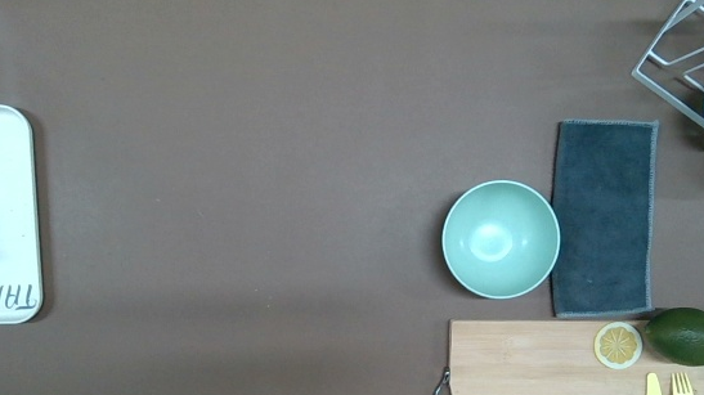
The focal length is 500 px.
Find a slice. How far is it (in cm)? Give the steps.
Location: (618, 341)
Edges: (595, 345), (641, 345)
Apparent size = 641 - 595 = 46 px
Physical size: about 5.7 cm
Distance = focal length * physical size / apparent size = 500 * 5.7 / 46 = 62.0 cm
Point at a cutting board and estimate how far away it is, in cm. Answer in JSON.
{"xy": [532, 391], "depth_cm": 61.0}
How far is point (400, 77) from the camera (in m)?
0.597
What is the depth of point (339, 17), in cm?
59.3
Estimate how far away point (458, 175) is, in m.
0.604
